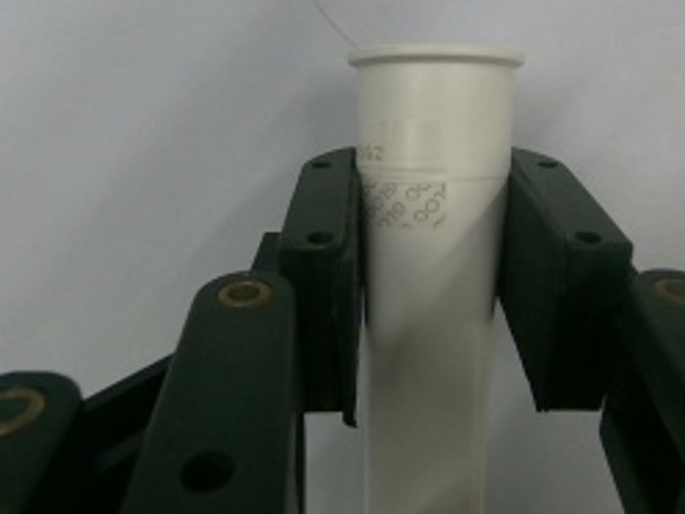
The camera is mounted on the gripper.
What's the depth to the white tube at x=432, y=172 (cm)? A rough figure will do. 8
Less than 3 centimeters from the camera: is that where point x=255, y=349 is? Reply YES or NO. NO.
Please determine how far apart point x=468, y=402 and the white tube at x=432, y=172 are. I need it in cm. A rough figure will do. 4
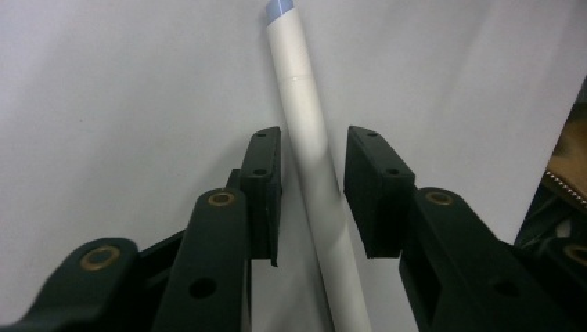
What's the depth to the marker at x=309, y=145 (cm)? A rough figure will do. 10
Less than 6.4 centimeters from the camera: is that where point x=353, y=29 is? Reply YES or NO. NO.
Please determine how far apart point x=220, y=143 and the marker at x=309, y=145 are. I need it in cm. A rough figure will do. 3
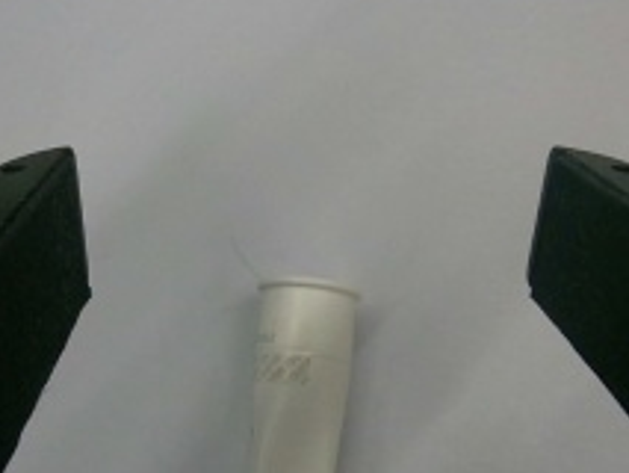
What's the depth to the pen at x=299, y=424 (cm)? A rough figure will do. 15
Less than 50 centimeters from the camera: is that where point x=255, y=13 is? Reply YES or NO. YES.
Please determine how far apart the pen at x=299, y=424 and point x=146, y=181 are. I need it in cm. A rough figure will do. 9
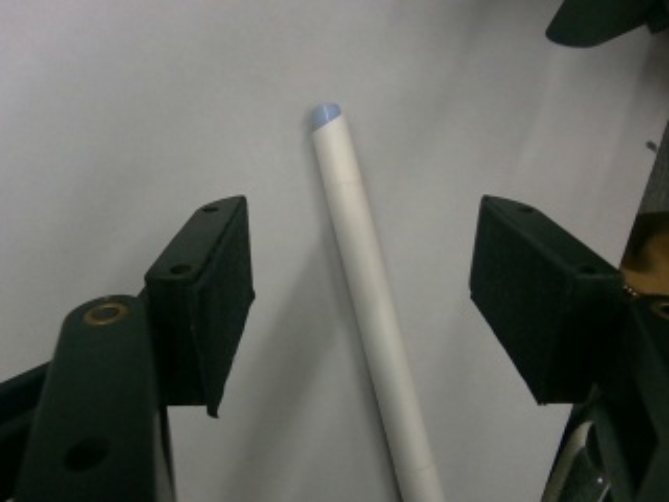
What's the depth to point x=216, y=231 (cm)? A rough figure will do. 9
Less than 7 centimeters from the camera: is that where the white tube at x=364, y=304 is? Reply YES or NO. NO.
Please determine how far apart the white tube at x=364, y=304 and point x=617, y=381 are. I need it in cm. A rough figure will do. 8
